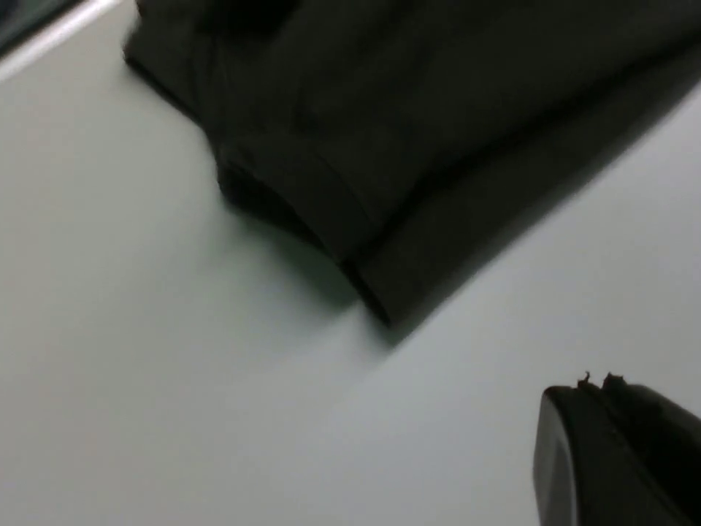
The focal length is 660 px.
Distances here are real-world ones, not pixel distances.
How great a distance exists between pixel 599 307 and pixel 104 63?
0.994 ft

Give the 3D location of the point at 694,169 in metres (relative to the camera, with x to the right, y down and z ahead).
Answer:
(0.175, -0.048, 0.339)

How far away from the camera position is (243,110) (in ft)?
1.15

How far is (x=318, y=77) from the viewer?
345 millimetres

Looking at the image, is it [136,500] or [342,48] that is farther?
[342,48]

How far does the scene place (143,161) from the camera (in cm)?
35.5

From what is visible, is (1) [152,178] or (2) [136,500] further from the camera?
(1) [152,178]

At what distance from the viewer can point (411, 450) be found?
28.3 centimetres

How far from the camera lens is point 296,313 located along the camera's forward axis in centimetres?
31.3

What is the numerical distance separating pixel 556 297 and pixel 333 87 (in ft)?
0.50

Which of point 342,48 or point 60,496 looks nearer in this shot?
point 60,496

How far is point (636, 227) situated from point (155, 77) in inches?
10.46

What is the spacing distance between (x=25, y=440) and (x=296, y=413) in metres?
0.12

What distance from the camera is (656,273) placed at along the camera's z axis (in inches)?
12.37

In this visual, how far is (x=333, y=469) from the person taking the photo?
0.921ft

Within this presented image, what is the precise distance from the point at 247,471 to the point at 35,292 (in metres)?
0.14

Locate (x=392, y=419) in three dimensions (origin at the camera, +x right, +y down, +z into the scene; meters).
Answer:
(0.018, 0.069, 0.289)

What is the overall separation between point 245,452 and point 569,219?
190 mm

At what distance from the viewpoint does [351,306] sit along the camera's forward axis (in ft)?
1.03

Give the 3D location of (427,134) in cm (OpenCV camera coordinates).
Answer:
(3.8, -6.3, 32.5)

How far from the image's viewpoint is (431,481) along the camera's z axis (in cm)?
27.7
